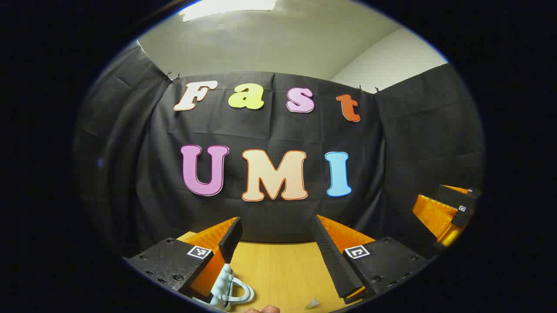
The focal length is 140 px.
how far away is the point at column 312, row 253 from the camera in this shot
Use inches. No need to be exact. 22in.
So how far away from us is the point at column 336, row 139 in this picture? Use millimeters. 795mm.
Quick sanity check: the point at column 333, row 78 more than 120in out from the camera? Nope.
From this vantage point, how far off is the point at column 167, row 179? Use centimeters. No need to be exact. 62cm.
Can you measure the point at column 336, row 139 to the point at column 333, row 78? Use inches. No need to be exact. 71in.
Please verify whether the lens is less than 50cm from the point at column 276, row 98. Nope.
